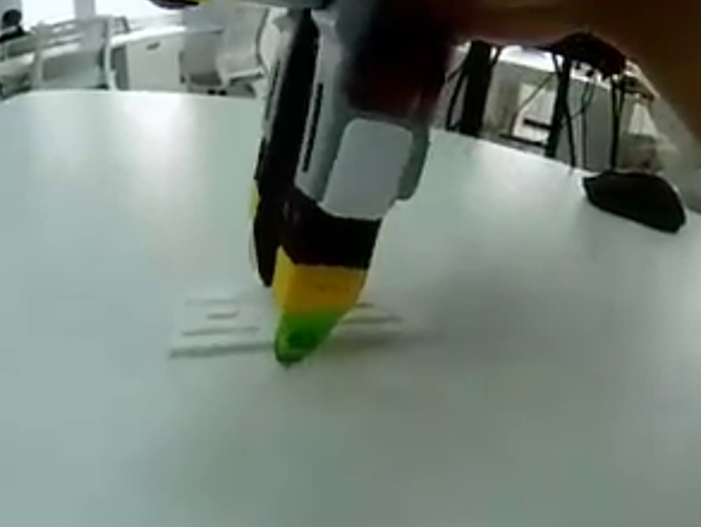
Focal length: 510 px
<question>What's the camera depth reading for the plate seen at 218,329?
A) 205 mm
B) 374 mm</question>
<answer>A</answer>
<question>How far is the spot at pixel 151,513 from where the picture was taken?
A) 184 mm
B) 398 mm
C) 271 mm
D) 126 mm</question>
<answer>D</answer>
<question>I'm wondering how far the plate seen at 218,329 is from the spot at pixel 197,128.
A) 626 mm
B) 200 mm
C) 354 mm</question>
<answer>C</answer>
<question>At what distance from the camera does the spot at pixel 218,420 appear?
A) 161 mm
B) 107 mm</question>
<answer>A</answer>
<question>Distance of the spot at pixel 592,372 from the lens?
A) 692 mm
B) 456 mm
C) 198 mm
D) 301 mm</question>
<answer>C</answer>
